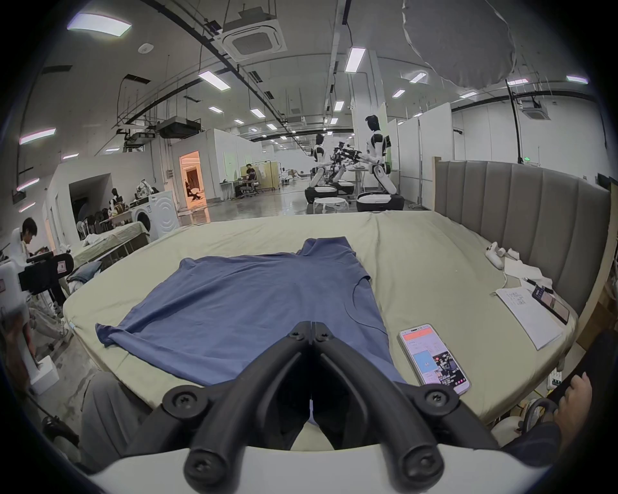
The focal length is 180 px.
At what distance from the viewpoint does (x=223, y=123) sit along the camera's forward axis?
22.864ft

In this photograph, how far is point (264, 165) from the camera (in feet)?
23.98

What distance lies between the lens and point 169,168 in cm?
597.0

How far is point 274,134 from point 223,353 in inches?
355.00

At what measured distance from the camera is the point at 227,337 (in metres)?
0.29

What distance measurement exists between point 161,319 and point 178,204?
8.69 meters

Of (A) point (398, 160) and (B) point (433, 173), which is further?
(A) point (398, 160)

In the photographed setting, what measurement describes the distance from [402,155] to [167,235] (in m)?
4.44

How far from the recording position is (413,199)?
3328 millimetres

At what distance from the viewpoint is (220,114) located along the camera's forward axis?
6739 millimetres

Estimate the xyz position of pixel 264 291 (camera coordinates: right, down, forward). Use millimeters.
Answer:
(-107, 107, 428)

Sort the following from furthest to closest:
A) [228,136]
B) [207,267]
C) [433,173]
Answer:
[228,136]
[433,173]
[207,267]

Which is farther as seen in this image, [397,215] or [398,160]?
[398,160]

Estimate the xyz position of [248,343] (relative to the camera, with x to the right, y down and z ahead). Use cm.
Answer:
(-10.6, 16.8, 28.0)

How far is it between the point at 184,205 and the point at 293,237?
836.6cm

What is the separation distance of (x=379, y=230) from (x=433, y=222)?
0.35 m

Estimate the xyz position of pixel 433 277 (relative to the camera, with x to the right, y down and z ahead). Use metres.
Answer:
(0.329, 0.080, 0.408)

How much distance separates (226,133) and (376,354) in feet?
29.88

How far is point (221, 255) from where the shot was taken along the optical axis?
65.6 cm

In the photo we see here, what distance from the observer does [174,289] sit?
429 mm

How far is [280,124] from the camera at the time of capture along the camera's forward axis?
7.32 meters

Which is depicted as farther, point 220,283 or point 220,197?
point 220,197

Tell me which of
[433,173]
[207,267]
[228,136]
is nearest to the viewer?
[207,267]
